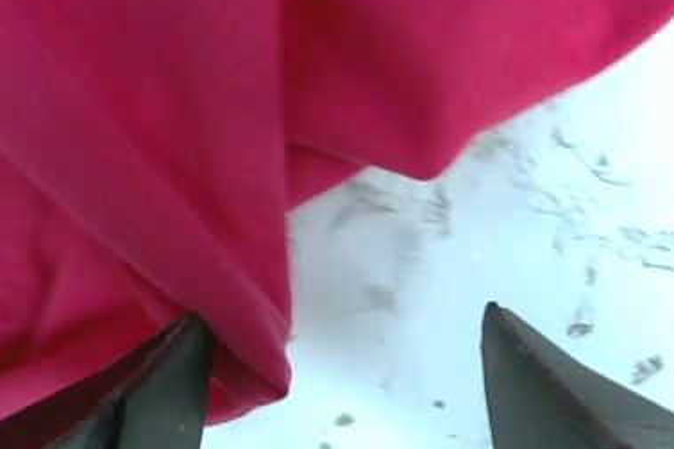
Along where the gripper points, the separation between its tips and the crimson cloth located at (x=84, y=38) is 3.3 cm.
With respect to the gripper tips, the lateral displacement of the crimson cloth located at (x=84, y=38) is 4.9 cm left.
